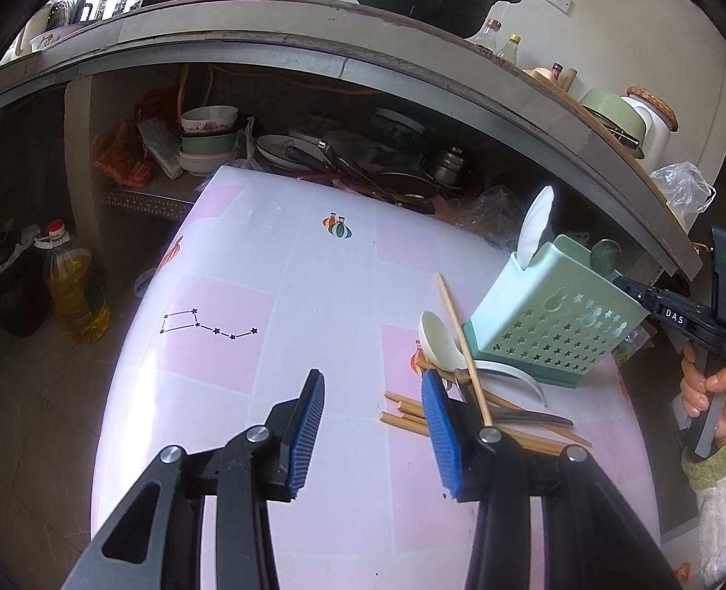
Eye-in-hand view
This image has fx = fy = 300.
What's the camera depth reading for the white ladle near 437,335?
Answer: 259mm
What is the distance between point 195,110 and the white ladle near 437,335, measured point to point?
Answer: 796mm
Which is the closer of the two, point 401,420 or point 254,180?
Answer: point 401,420
